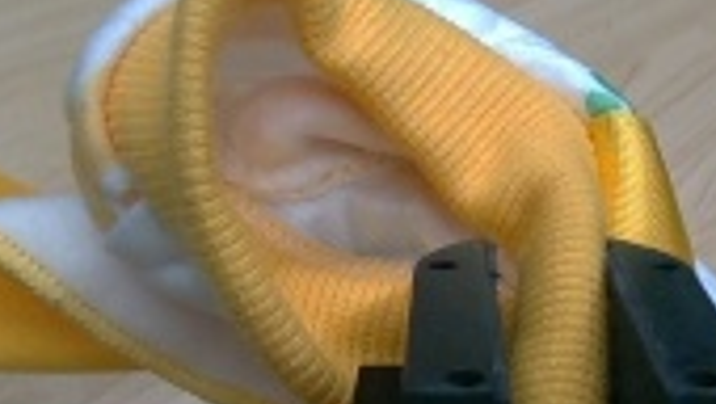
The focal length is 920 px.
> Depth of the spot located at (x=553, y=393) from the viewer? Round it.
9 cm.
> Which one is more in the foreground, pixel (x=305, y=347) or pixel (x=149, y=288)?
Pixel (x=305, y=347).
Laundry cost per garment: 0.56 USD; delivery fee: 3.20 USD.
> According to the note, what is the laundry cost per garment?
0.56 USD
> Please compute the straight-line distance between pixel (x=305, y=347) and the spot located at (x=553, y=393). Round it.
3 cm.
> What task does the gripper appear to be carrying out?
It appears to be grasping or handling a piece of clothing by its ribbed edge.
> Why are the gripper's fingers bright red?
They are not red; they are black.
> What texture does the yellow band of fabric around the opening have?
Ribbed knit
